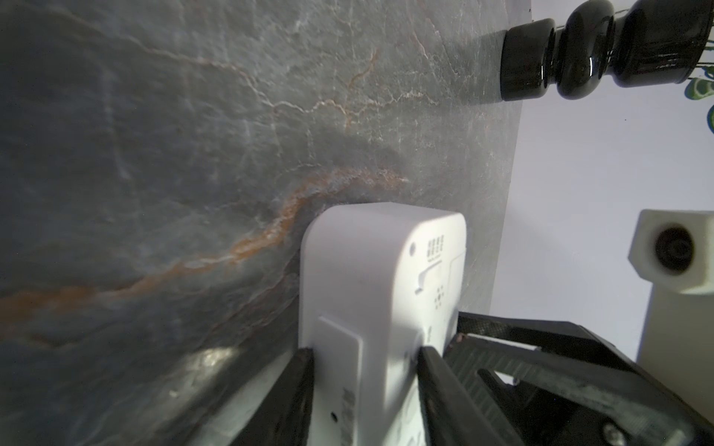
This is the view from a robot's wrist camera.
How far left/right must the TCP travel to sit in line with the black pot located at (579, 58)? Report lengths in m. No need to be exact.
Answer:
Right by 0.26 m.
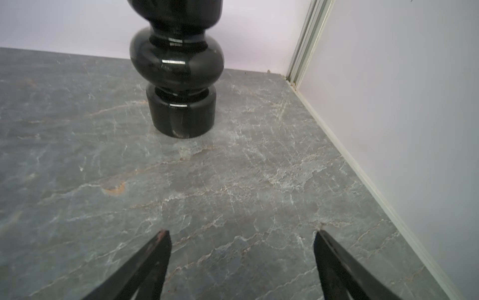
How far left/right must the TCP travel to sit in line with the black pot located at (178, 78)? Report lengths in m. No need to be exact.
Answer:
Left by 0.07 m.
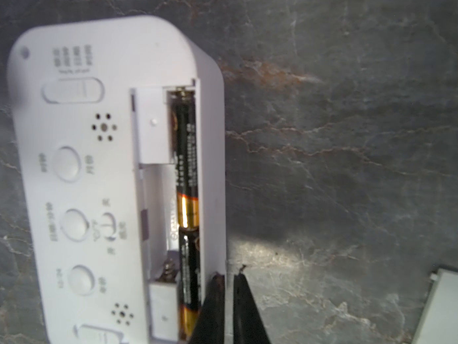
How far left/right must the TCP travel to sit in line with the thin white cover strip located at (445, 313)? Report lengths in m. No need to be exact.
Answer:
Right by 0.11 m.
